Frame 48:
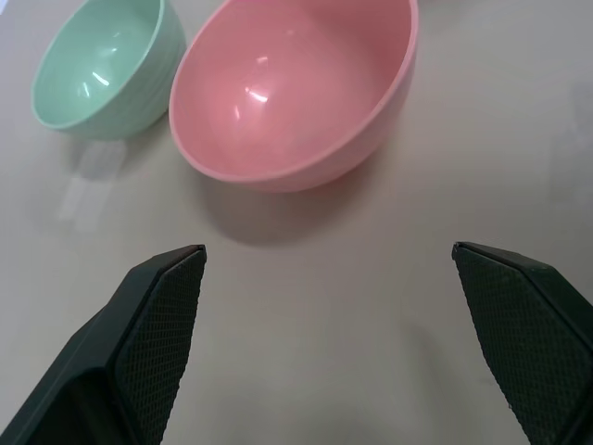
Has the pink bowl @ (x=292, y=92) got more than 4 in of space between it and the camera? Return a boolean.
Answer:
True
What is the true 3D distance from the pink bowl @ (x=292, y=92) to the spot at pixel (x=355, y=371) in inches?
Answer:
6.6
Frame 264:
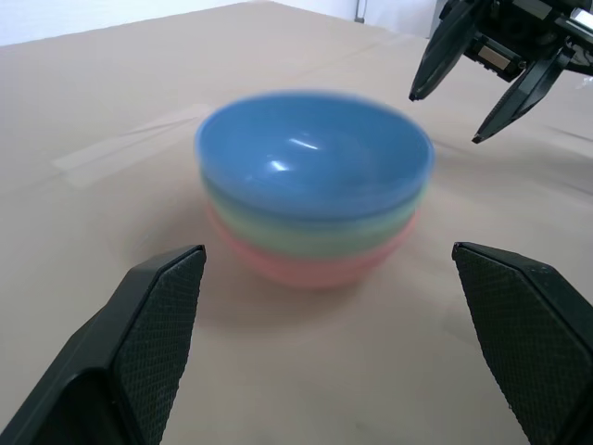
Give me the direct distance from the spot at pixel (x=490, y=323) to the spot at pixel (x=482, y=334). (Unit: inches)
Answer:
0.2
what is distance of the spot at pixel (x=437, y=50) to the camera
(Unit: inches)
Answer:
8.2
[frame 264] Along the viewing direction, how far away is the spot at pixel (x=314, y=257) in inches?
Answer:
7.9
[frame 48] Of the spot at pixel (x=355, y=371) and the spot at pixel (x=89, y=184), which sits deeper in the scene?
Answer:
spot at pixel (x=89, y=184)
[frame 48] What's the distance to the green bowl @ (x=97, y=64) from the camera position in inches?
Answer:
12.4
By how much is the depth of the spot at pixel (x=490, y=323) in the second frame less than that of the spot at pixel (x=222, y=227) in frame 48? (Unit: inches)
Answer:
5.8
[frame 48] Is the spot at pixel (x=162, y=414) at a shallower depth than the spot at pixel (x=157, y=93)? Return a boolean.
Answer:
True
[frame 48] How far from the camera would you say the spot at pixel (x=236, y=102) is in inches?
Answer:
9.1
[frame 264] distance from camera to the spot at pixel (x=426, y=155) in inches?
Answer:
9.0
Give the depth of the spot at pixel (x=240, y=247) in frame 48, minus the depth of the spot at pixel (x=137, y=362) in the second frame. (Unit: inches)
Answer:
6.1
